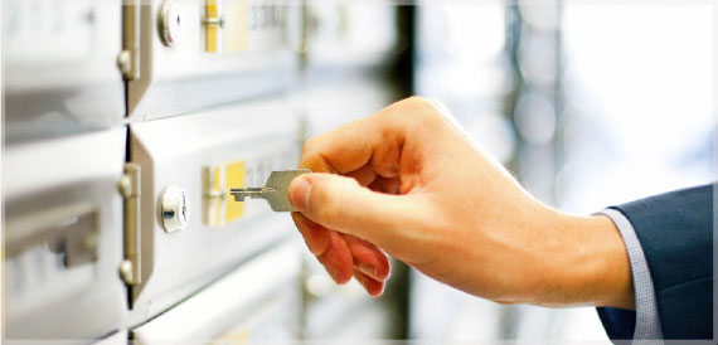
Q: Give me the longest visible dimension of the small round lock seen at (174, 209). (in m) Answer in a sentence.
A: The maximum extent of the small round lock seen at (174, 209) is roughly 0.023 metres.
Q: Camera distance of the key seen at (271, 190)? (in m) Answer in a sentence.
A: In this image, the depth of the key seen at (271, 190) is roughly 0.592 metres.
Q: Quick one: depth of the small round lock seen at (174, 209)? (in m) Answer in a sentence.
A: The small round lock seen at (174, 209) has a depth from the camera of 0.610 metres.
